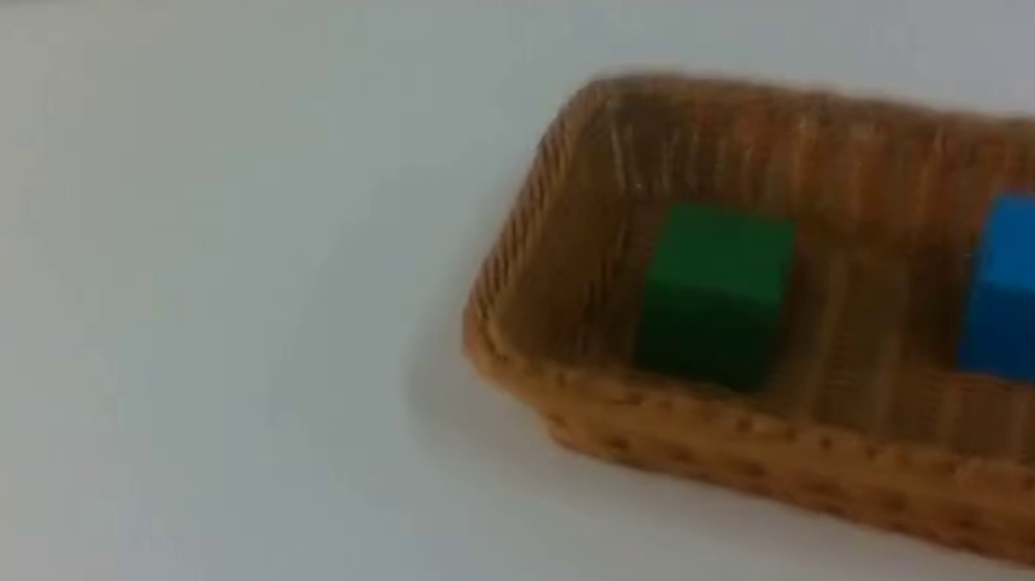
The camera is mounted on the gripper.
Question: Range to the green cube near <715, 292>?
Options: 92.5 cm | 48.4 cm | 176.8 cm | 25.3 cm
Answer: 48.4 cm

Question: Grasp planning: width of the green cube near <715, 292>?
Options: 10.4 cm | 4.7 cm | 2.2 cm
Answer: 4.7 cm

Question: The basket near <715, 459> and the green cube near <715, 292>: distance?
Options: 3.2 cm | 11.2 cm | 6.0 cm
Answer: 6.0 cm

